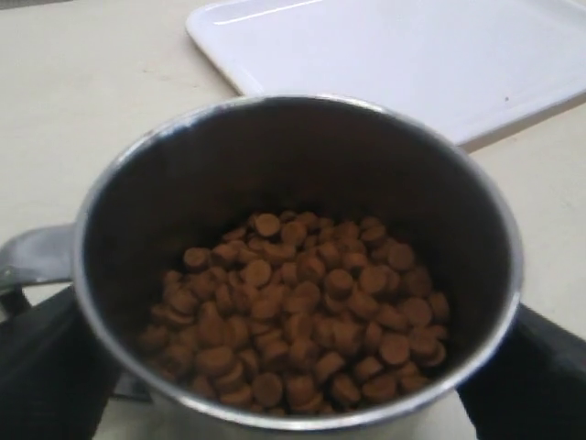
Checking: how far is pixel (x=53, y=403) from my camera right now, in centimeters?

8.7cm

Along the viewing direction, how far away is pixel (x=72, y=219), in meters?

0.189m

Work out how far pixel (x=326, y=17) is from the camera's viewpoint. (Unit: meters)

0.320m

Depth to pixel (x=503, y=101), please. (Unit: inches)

9.6in

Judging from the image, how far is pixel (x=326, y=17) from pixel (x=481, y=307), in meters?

0.267m

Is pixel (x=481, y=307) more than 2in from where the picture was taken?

yep

